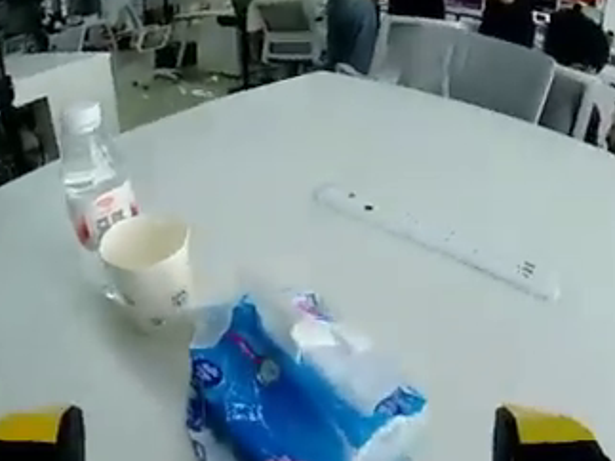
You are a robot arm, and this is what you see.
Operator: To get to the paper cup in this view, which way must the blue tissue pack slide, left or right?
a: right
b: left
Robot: b: left
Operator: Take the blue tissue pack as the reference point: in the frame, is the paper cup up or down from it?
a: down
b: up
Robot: b: up
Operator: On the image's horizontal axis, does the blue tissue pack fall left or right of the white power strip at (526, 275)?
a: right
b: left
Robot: b: left
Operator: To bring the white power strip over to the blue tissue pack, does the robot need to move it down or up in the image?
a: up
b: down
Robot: b: down
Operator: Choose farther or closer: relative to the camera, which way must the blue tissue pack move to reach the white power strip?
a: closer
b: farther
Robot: b: farther
